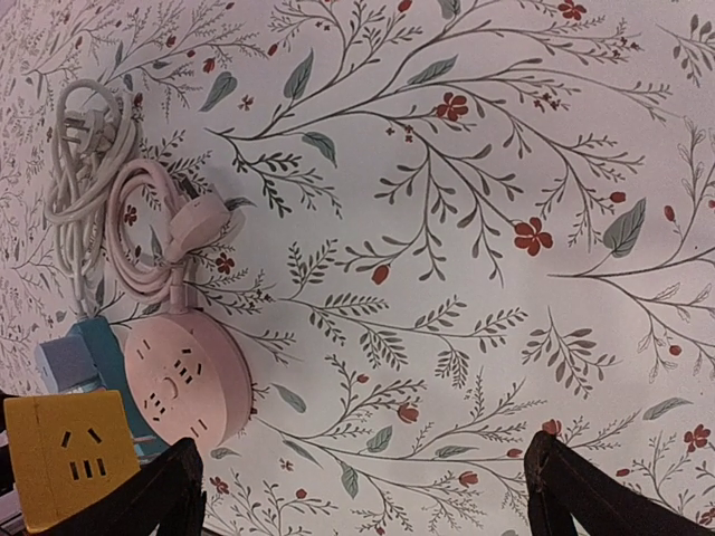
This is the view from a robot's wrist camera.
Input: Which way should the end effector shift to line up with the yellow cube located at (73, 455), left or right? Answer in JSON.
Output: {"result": "left"}
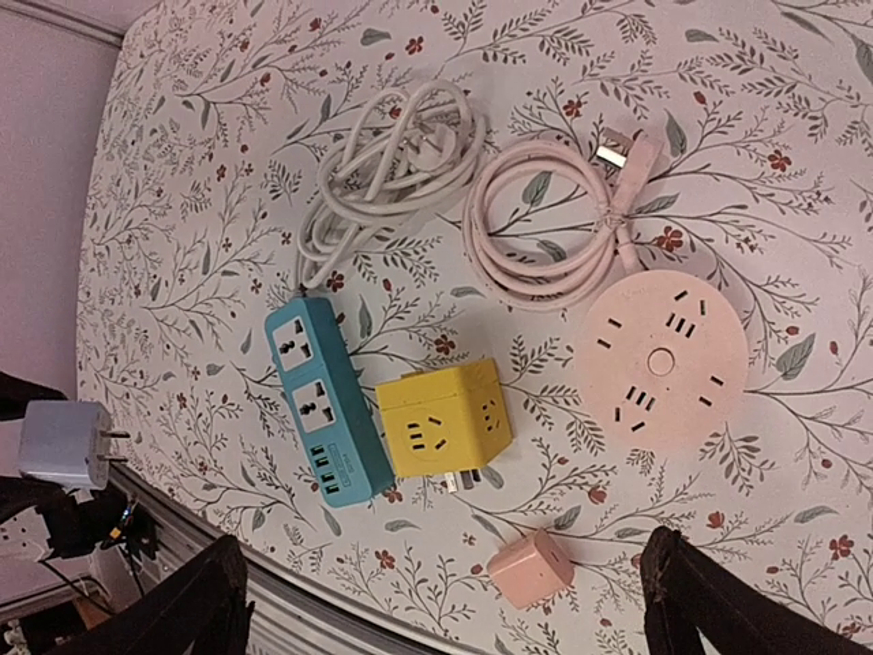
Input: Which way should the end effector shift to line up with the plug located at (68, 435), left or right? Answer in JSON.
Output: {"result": "left"}
